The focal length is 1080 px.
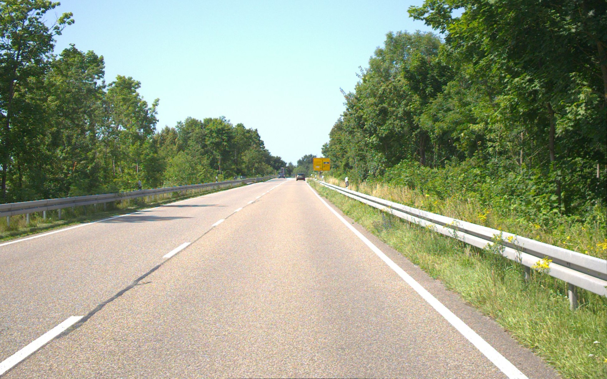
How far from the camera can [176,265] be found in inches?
684

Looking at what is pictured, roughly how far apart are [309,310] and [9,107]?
39720mm

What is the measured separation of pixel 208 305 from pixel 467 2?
16885 mm

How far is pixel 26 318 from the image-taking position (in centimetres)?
1117

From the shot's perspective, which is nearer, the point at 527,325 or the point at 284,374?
the point at 284,374

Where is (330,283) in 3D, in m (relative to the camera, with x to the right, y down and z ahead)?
(0.40, 1.32, 14.63)

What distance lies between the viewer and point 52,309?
11929mm

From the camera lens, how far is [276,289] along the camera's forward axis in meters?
13.9

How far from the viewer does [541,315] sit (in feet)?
31.0

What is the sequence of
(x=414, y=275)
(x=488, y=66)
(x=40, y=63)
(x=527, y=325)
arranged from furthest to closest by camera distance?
(x=40, y=63) → (x=488, y=66) → (x=414, y=275) → (x=527, y=325)

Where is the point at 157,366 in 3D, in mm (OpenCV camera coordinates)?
(-1119, 1399, 8447)

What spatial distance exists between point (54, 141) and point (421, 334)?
151ft

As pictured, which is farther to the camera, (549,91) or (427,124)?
(427,124)

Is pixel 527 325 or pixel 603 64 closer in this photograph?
pixel 527 325

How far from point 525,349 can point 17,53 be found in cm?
4342

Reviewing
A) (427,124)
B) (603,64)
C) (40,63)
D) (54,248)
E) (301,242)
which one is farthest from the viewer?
(427,124)

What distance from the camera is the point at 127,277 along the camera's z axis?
15.5 metres

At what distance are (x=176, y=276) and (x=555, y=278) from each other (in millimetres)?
6982

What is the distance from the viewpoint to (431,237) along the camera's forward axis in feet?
60.9

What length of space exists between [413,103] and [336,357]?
178 ft

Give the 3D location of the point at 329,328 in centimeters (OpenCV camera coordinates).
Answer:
(27, 138, 1051)

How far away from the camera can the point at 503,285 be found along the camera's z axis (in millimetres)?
11622

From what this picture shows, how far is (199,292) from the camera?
1348cm
